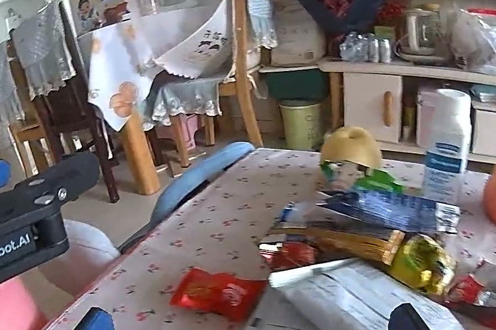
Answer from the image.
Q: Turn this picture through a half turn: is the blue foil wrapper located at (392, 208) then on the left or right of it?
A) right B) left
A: B)
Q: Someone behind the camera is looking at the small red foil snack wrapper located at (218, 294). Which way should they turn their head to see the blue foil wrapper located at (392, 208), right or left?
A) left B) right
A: B)
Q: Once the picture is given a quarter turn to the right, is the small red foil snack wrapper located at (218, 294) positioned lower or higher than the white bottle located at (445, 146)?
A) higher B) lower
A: A)
